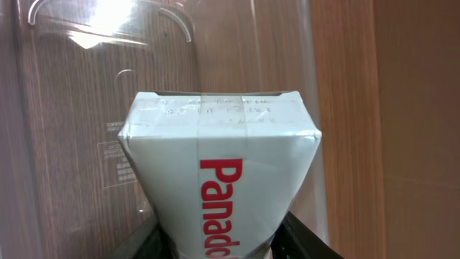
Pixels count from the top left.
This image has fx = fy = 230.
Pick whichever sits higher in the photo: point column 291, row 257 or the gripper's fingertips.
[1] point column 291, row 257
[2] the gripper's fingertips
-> 2
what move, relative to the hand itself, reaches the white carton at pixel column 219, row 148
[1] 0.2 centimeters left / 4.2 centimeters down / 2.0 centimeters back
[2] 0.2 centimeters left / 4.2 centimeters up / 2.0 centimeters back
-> 2
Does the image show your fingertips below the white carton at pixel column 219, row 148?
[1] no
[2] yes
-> 2
